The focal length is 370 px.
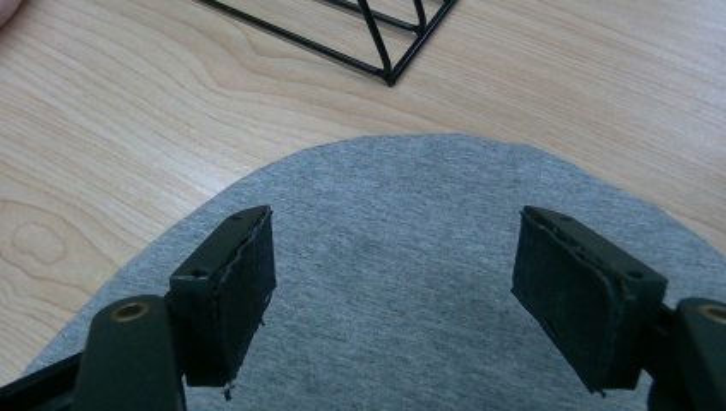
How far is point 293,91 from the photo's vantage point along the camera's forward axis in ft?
0.549

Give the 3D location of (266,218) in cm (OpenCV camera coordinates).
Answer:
(-2.4, 0.3, 9.2)

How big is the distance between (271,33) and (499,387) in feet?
0.592

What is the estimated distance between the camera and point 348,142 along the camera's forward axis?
0.147 m

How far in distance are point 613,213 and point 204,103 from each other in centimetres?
17.0

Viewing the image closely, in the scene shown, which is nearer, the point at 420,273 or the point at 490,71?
the point at 420,273

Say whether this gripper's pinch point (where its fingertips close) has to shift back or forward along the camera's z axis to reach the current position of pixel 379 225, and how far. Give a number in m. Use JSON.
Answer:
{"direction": "forward", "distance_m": 0.020}

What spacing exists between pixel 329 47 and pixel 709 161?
16.7cm

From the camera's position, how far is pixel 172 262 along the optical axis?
0.126m

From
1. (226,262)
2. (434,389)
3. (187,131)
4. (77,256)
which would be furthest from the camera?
(187,131)

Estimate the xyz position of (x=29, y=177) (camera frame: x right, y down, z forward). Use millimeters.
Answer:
(-136, -11, 151)

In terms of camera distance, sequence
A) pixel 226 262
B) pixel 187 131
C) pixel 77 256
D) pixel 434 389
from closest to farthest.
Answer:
pixel 226 262 < pixel 434 389 < pixel 77 256 < pixel 187 131

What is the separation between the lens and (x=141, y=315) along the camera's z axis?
62mm

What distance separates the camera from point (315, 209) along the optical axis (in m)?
0.136

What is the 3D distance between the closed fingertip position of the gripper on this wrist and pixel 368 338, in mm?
36

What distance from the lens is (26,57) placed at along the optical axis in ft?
0.600

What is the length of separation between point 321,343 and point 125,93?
145 mm

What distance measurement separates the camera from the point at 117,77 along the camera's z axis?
0.174 metres

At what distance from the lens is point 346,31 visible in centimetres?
18.4

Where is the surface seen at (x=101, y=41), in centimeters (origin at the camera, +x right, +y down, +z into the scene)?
(-13.1, -8.2, 18.6)

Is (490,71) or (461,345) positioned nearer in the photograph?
(461,345)

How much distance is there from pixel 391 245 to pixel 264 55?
114mm

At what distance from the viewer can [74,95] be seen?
0.171 m

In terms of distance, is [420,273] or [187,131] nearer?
[420,273]

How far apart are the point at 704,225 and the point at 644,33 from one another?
0.101 metres

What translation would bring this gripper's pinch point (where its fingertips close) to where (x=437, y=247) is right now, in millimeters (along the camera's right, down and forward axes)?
(17, 8, 17)

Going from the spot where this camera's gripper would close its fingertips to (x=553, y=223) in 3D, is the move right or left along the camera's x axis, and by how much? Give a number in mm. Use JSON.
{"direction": "right", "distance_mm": 34}
